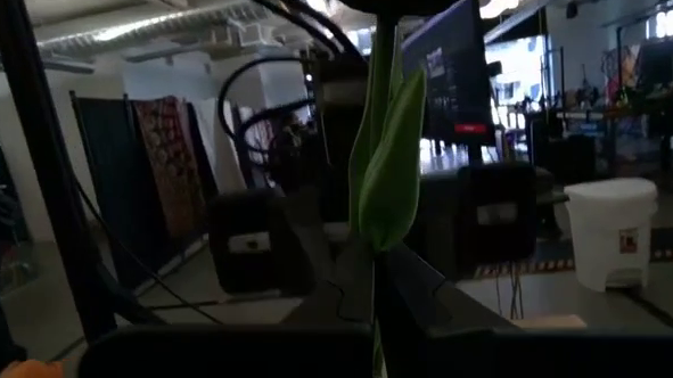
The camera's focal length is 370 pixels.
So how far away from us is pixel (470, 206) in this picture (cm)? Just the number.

19.5

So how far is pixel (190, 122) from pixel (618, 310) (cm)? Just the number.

404.7

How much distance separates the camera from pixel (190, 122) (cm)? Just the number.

409.7

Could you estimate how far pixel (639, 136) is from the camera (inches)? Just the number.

155.9

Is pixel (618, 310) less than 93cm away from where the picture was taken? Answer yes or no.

no

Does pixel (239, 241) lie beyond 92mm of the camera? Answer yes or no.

yes

